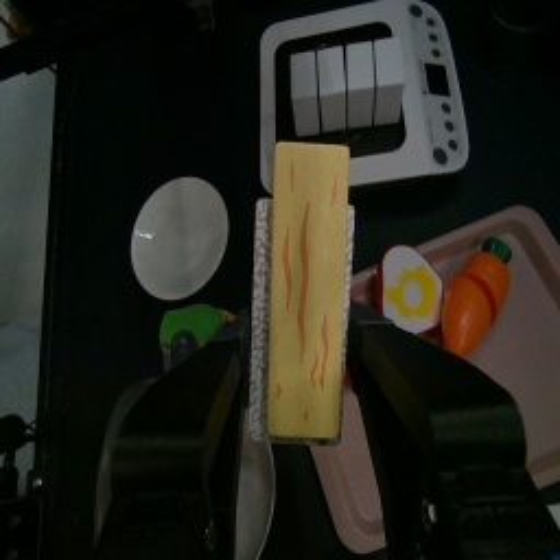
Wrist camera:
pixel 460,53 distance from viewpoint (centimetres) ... 34.8
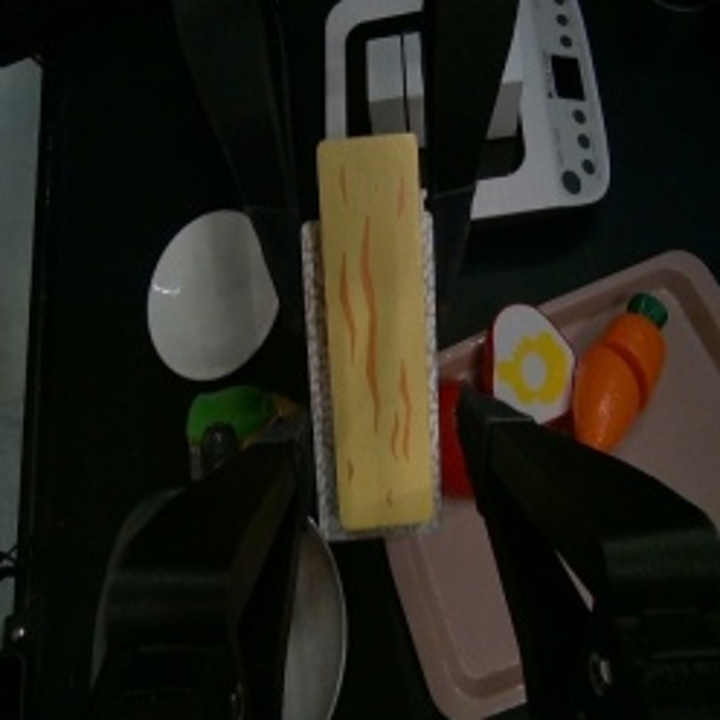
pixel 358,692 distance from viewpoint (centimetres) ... 24.2
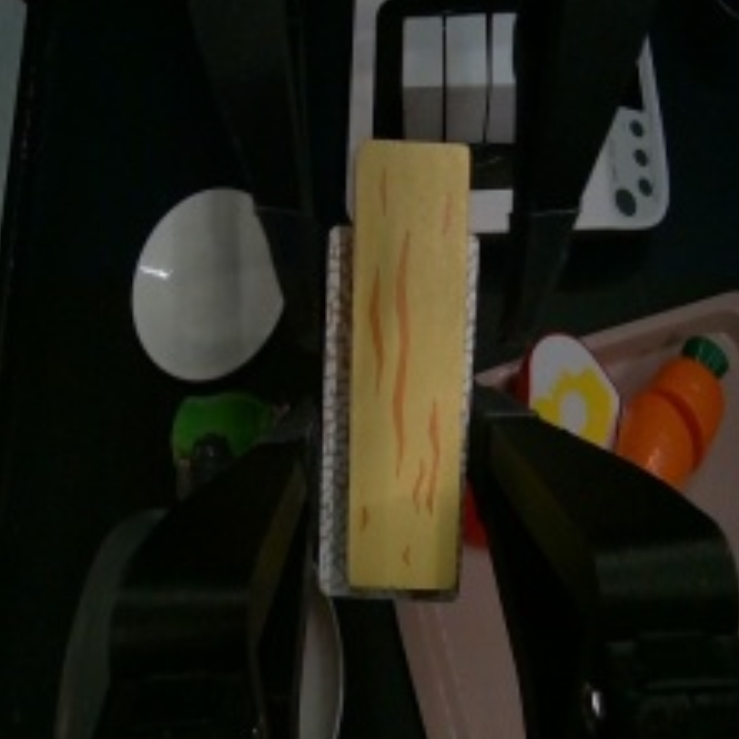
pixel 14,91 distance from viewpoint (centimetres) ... 39.9
